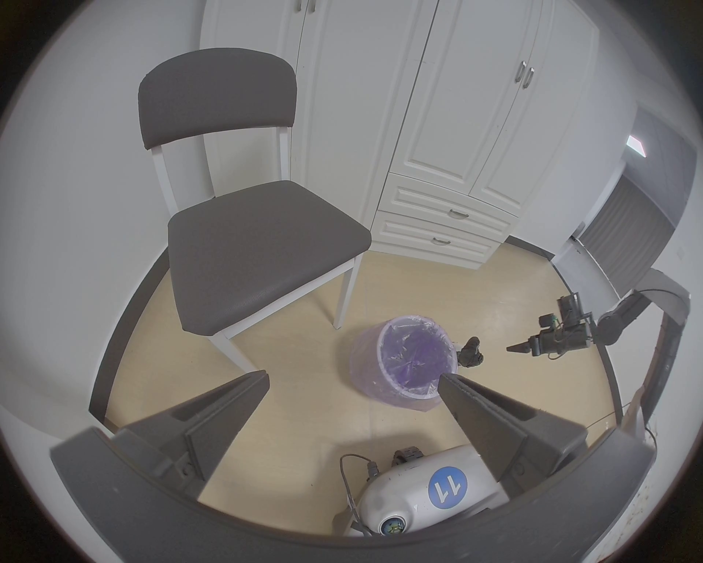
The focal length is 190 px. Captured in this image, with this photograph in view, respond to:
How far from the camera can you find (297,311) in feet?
2.429

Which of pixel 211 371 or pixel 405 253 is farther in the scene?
pixel 405 253

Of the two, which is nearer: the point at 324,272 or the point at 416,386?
the point at 324,272

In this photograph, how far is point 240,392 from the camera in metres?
0.065

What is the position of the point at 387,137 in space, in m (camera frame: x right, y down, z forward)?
(0.139, -0.544, 0.597)

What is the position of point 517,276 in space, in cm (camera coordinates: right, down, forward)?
(137.4, -4.8, 124.2)

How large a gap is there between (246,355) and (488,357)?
40.65 inches

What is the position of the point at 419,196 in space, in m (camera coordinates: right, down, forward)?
(0.306, -0.385, 0.777)

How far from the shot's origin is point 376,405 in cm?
56.5

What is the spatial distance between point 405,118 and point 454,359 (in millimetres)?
809

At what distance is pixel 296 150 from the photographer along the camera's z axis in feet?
2.092

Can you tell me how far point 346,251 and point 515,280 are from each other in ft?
5.045

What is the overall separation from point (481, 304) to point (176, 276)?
4.137 feet

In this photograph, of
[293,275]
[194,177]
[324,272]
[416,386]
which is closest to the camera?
[293,275]

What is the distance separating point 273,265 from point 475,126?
86.8 cm

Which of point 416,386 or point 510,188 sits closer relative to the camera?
point 416,386

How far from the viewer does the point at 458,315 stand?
34.31 inches

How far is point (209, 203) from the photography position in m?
0.385

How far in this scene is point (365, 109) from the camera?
520 mm

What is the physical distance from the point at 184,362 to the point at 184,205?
794 millimetres

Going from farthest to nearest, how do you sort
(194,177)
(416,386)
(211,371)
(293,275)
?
(194,177), (211,371), (416,386), (293,275)

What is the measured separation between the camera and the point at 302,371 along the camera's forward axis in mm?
598

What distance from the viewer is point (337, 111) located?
0.528 metres
